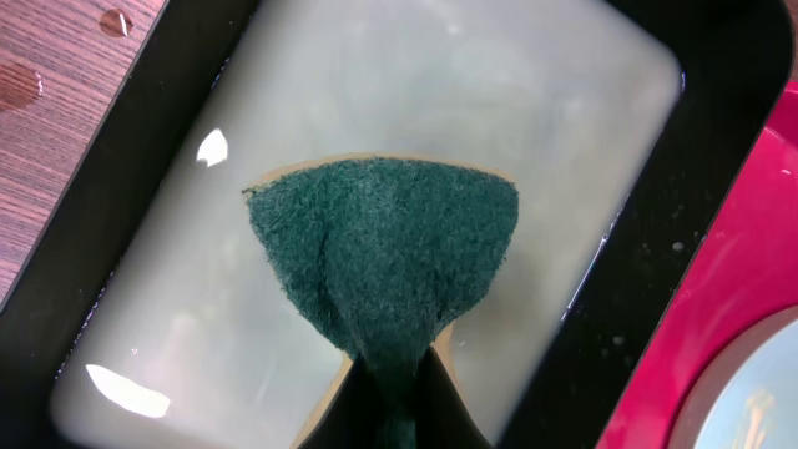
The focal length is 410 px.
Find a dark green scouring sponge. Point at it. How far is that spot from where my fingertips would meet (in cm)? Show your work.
Where the fingertips would meet: pixel (395, 369), depth ≈ 9.5 cm
Dark green scouring sponge: pixel (383, 230), depth ≈ 8.0 cm
Ahead = object depth - fingertip depth = 8.0 - 9.5 = -1.5 cm
Right of the fingertips ≈ -0.2 cm
Down from the fingertips ≈ -3.3 cm
Straight-line distance = √(ahead² + right² + down²) = √((-1.5)² + (-0.2)² + (-3.3)²) = 3.6 cm
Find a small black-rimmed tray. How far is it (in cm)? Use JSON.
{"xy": [727, 38], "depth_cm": 15.6}
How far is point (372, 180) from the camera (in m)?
0.080
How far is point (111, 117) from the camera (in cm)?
10.9
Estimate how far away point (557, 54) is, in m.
0.170
